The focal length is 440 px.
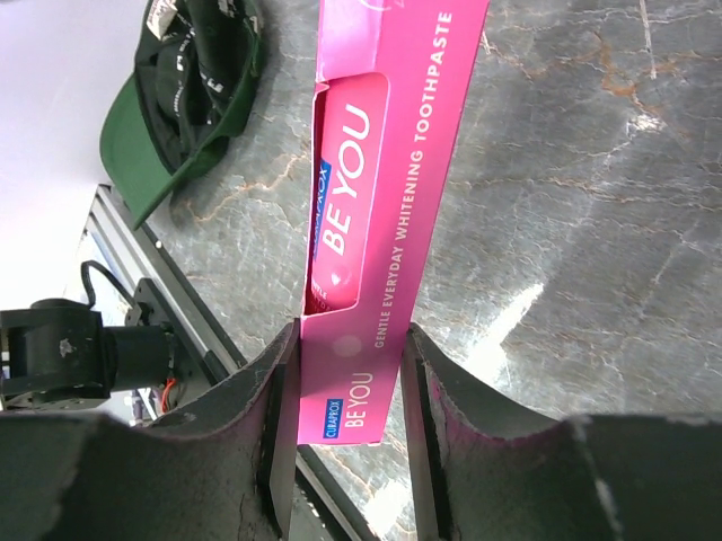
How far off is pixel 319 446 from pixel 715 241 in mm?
270

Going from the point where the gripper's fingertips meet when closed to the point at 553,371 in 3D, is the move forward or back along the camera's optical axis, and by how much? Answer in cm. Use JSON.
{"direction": "forward", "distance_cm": 7.7}

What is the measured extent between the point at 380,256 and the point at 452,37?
0.053m

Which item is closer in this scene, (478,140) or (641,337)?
(641,337)

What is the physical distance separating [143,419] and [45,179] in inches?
13.69

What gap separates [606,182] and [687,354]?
0.088m

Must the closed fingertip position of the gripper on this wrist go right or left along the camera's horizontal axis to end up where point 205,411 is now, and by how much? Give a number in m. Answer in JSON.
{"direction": "left", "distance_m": 0.025}

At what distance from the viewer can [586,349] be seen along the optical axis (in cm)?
21.7

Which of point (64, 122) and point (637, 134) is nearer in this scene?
point (637, 134)

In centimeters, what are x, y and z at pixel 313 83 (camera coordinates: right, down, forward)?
(-3.7, -15.3, 35.8)

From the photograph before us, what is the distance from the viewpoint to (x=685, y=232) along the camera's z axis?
195mm

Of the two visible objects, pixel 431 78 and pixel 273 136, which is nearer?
pixel 431 78

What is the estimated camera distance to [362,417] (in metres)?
0.148

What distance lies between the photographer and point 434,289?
0.274 metres

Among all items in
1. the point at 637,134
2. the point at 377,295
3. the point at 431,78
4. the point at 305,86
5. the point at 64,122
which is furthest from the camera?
the point at 64,122

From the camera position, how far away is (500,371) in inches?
9.60

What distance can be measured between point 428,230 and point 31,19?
589 mm

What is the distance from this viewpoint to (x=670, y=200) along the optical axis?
0.200 meters

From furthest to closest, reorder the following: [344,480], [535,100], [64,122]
[64,122], [344,480], [535,100]

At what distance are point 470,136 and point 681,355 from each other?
0.158 metres

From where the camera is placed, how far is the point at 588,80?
0.739 ft

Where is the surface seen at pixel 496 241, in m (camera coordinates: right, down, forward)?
(0.078, -0.017, 0.250)

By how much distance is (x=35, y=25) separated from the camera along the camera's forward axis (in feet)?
1.590

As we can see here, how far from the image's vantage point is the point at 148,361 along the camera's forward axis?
41.8 cm

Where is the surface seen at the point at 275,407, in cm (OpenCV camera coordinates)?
(-1.7, 2.8, 9.2)

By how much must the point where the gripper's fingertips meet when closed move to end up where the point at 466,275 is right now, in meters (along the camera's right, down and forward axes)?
(0.065, -0.018, 0.112)

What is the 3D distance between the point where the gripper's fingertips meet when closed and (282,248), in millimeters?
229
